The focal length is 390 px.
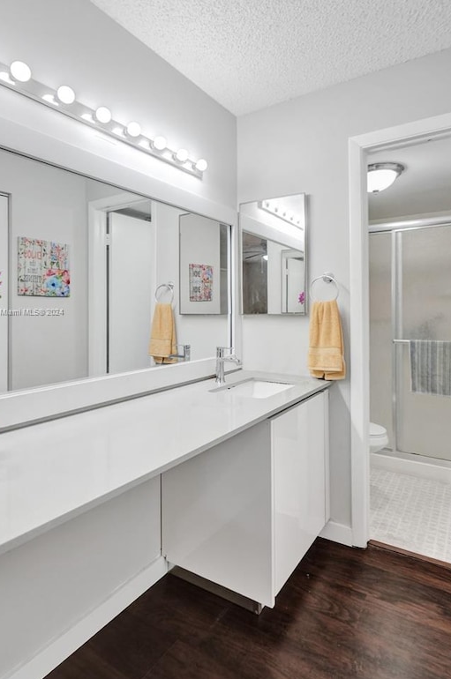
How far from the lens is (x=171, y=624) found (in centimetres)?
164

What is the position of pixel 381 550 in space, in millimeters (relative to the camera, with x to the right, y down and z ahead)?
(797, 1068, 2079)

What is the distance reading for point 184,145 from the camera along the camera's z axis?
1967mm

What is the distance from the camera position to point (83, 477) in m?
0.96

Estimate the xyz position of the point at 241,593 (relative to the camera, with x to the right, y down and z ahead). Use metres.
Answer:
(0.06, 1.01, 1.66)

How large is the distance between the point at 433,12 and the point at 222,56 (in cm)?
91

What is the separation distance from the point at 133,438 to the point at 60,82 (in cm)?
128

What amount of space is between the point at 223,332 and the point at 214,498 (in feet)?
3.18

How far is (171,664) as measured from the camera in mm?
1452

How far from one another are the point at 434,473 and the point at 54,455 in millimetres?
2726

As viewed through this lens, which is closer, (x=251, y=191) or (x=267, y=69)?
(x=267, y=69)

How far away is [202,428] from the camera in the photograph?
1.34m

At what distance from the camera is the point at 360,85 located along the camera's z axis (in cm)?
195

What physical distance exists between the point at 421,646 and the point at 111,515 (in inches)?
48.8

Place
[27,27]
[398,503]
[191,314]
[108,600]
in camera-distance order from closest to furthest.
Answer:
[27,27], [108,600], [191,314], [398,503]

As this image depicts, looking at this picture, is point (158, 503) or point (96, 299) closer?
point (96, 299)

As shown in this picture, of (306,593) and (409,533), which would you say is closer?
(306,593)

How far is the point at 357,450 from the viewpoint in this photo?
2.07 m

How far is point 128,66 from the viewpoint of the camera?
1.64 meters

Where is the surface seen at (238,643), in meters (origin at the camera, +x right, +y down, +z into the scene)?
(0.05, 1.11, 1.53)

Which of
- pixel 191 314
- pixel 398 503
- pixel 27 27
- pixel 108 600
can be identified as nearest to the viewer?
pixel 27 27

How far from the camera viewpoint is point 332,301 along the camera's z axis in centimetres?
202

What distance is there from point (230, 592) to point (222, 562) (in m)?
0.18
